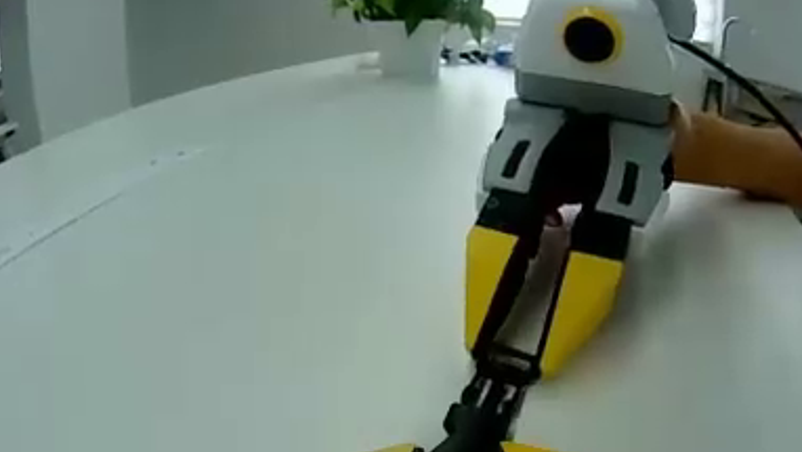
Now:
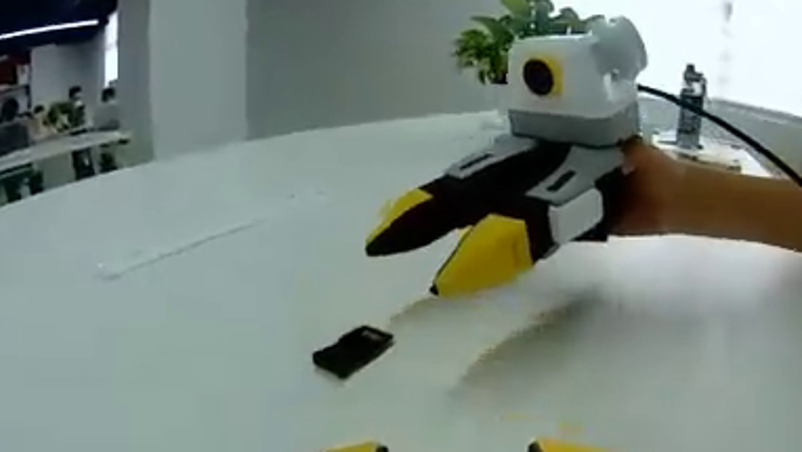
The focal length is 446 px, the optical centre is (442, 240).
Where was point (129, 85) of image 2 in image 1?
[13, 73]
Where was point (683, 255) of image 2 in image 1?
hidden
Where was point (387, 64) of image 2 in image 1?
[269, 15]
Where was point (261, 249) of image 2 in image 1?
[125, 217]
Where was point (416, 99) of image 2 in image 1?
[300, 48]
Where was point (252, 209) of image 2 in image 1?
[121, 177]
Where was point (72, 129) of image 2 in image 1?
out of view
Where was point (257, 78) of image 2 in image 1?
[140, 47]
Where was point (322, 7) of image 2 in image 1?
out of view
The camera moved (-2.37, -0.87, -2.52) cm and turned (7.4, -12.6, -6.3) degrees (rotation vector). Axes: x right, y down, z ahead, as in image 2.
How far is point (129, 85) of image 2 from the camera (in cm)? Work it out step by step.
In image 1: (13, 73)
Lens distortion: too large to triangulate
Depth: about 226.3 cm
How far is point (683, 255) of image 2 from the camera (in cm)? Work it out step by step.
In image 1: hidden, so can't triangulate
Depth: about 35.2 cm
